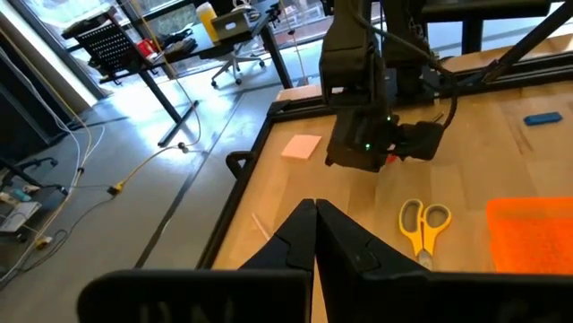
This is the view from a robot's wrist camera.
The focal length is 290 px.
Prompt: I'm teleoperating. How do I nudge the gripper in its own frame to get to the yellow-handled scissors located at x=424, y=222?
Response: 19.9 centimeters right, then 18.2 centimeters down, then 29.4 centimeters forward

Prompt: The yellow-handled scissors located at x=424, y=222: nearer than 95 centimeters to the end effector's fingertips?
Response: yep

